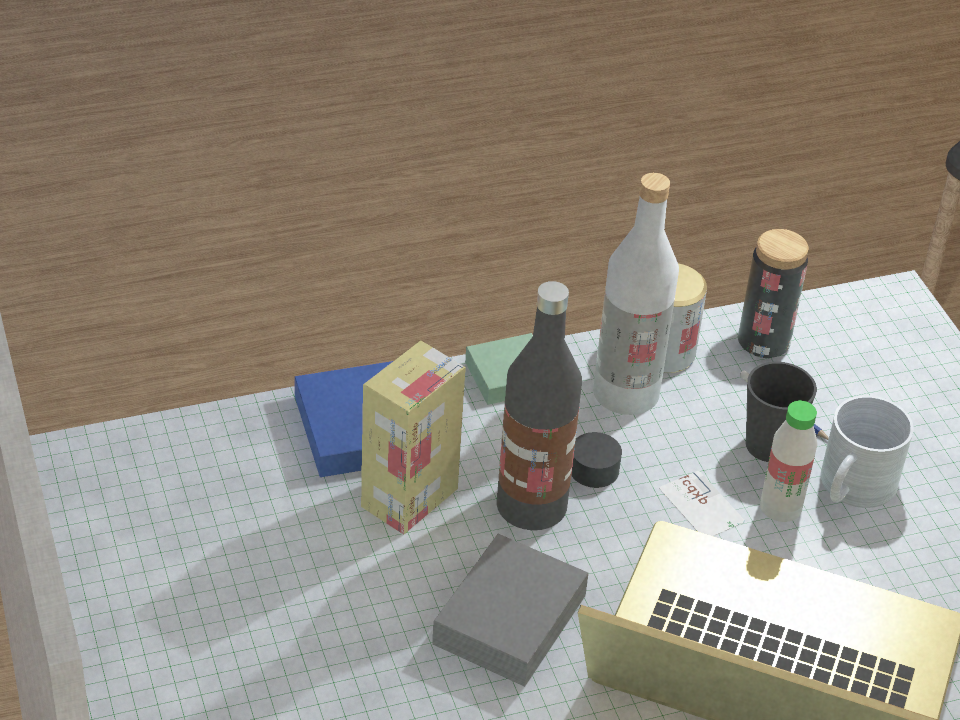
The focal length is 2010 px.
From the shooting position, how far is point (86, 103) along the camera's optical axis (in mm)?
4050

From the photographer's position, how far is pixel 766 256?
224.4 cm

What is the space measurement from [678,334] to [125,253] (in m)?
1.70

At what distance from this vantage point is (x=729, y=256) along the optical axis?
3799 mm

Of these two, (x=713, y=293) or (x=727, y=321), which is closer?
(x=727, y=321)

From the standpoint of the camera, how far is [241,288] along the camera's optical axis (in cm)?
366.0

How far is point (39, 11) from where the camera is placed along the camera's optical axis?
428.2cm

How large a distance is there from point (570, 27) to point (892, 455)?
237.6 cm

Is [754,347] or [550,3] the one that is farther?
[550,3]

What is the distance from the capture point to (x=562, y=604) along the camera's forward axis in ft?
6.57

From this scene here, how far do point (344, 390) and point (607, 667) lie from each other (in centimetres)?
48.0

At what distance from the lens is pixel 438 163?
396.4 centimetres

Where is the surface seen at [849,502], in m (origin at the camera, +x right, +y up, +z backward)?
(0.399, -0.154, -2.172)

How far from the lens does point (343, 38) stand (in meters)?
4.27

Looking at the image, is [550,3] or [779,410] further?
[550,3]

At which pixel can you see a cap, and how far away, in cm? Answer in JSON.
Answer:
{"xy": [596, 460], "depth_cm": 216.2}

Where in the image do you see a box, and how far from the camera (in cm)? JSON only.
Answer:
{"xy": [411, 436], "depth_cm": 201.7}

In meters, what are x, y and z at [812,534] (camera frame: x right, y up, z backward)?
(0.354, -0.186, -2.140)

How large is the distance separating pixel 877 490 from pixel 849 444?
0.229 ft
